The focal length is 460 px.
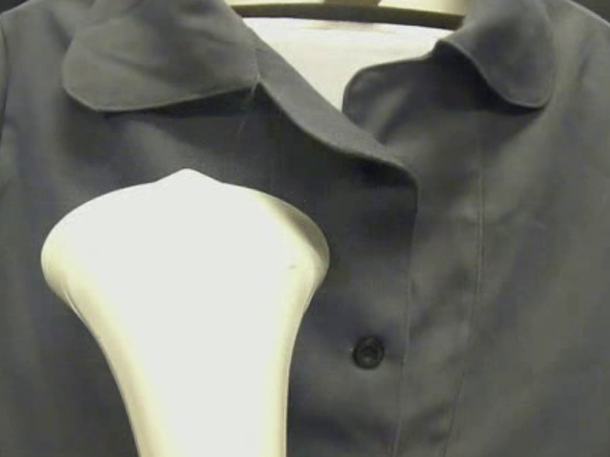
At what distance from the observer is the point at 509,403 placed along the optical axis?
0.223m

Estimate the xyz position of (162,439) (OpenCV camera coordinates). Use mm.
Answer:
(-36, 62, 102)

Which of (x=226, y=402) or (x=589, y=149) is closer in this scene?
(x=226, y=402)

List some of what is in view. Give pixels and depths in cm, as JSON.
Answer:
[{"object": "garment steamer", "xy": [199, 362], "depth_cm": 11.2}]

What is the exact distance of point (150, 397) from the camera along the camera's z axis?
107 millimetres

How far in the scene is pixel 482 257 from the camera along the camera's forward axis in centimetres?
22.5

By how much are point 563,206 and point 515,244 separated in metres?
0.045

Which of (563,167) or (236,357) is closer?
(236,357)

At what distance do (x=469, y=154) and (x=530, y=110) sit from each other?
2.26 inches

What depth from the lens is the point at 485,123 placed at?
232 mm

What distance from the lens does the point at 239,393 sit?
11.1 centimetres

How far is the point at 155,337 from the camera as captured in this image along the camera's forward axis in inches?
4.41

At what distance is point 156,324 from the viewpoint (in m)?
0.114

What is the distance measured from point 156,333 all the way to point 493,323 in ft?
0.604

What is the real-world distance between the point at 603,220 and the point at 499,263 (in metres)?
0.085

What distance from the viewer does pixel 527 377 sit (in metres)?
0.226

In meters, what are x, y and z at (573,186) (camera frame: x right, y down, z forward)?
(0.159, -0.037, 0.236)

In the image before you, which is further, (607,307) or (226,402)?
(607,307)
